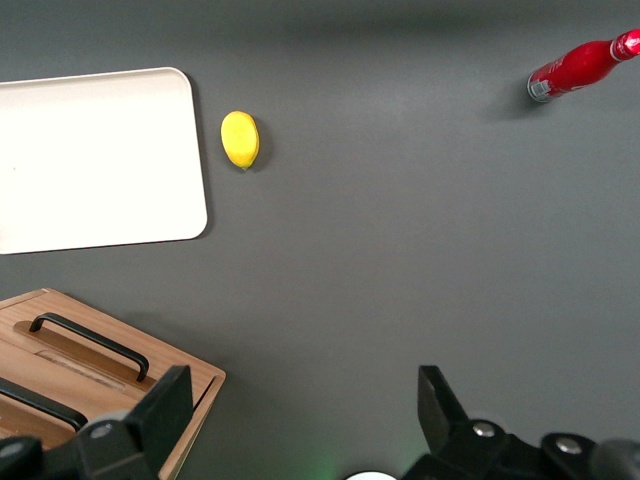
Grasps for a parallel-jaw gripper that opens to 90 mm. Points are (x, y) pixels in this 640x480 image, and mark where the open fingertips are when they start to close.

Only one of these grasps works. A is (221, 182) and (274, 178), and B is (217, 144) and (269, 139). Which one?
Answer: B

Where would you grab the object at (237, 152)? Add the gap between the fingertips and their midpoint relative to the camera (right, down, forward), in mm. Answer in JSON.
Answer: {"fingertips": [[220, 145], [265, 136]], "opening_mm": 73, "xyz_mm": [-129, -158, 610]}

